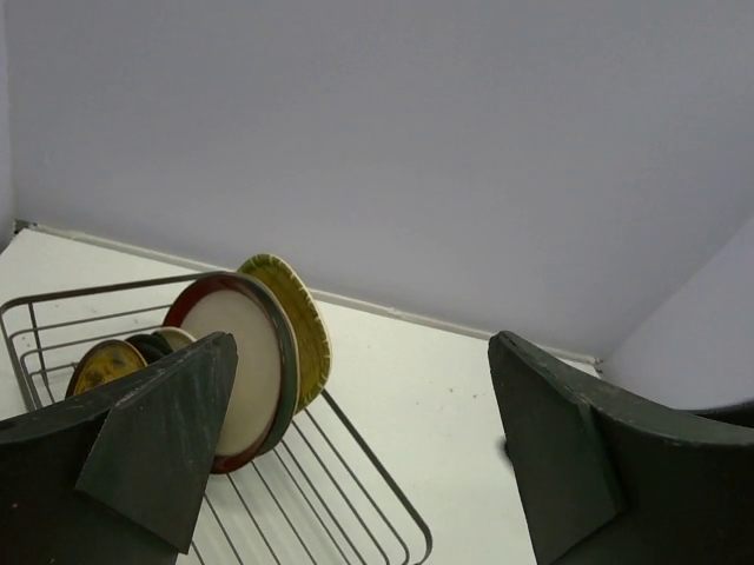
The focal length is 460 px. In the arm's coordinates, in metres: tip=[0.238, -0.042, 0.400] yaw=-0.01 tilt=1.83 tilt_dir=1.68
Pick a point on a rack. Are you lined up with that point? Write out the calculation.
Rack: pixel (318, 500)
Spot straight below the gripper: below the picture
Offset right in the picture ≈ 0.098 m
Offset up in the picture ≈ 0.176 m
Picture right, in the arm's axes = (cos(yaw), sin(yaw)) = (cos(-0.01), sin(-0.01)) = (1.000, -0.010)
Picture up, in the arm's axes = (-sin(yaw), cos(yaw)) = (0.010, 1.000)
Move = offset right × picture right + offset up × picture up = 0.098 × (1.000, -0.010) + 0.176 × (0.010, 1.000) = (0.100, 0.175) m
New position = tip + move = (0.238, -0.042) + (0.100, 0.175) = (0.338, 0.133) m
Length of the move = √(0.100² + 0.175²) = 0.202 m
Lined up (within 0.02 m)? 0.202 ≥ 0.02, so no
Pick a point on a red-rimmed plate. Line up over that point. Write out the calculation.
Red-rimmed plate: pixel (216, 305)
Spot straight below the gripper: below the picture
Offset right in the picture ≈ -0.076 m
Offset up in the picture ≈ 0.277 m
Picture right, in the arm's axes = (cos(yaw), sin(yaw)) = (cos(-0.01), sin(-0.01)) = (1.000, -0.010)
Picture up, in the arm's axes = (-sin(yaw), cos(yaw)) = (0.010, 1.000)
Move = offset right × picture right + offset up × picture up = -0.076 × (1.000, -0.010) + 0.277 × (0.010, 1.000) = (-0.073, 0.278) m
New position = tip + move = (0.238, -0.042) + (-0.073, 0.278) = (0.165, 0.236) m
Length of the move = √((-0.073)² + 0.278²) = 0.287 m
Lined up before moving (within 0.02 m)? 0.287 ≥ 0.02, so no
